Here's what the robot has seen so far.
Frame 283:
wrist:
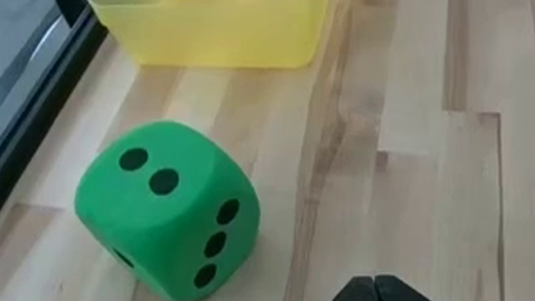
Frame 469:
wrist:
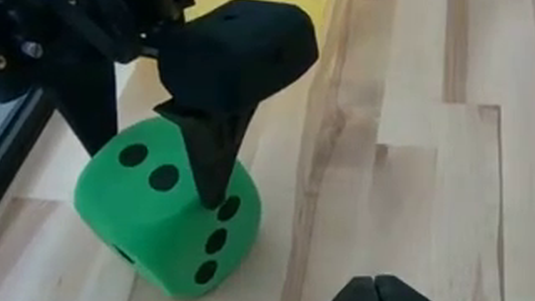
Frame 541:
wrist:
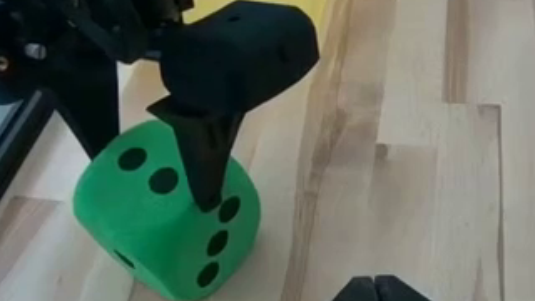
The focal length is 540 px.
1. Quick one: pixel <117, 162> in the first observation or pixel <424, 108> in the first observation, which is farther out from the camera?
pixel <424, 108> in the first observation
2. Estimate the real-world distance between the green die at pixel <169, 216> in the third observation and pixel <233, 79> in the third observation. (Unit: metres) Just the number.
0.105
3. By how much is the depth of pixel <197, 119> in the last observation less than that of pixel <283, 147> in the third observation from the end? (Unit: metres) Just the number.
0.164
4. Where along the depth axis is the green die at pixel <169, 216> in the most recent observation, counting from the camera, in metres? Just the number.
0.285
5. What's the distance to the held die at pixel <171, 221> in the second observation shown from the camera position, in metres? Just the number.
0.285
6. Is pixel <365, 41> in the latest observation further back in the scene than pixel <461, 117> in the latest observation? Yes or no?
Yes
